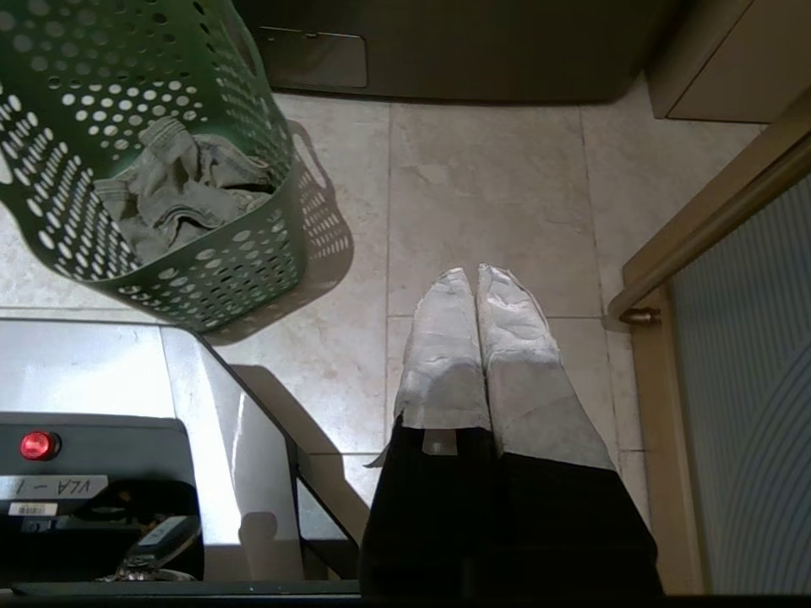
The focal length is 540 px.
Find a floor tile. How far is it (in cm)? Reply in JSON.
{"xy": [491, 208], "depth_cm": 86.9}
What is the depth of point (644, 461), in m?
0.772
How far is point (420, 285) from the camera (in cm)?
82.3
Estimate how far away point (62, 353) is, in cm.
51.0
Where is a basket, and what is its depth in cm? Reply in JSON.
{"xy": [78, 68], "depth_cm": 68.7}
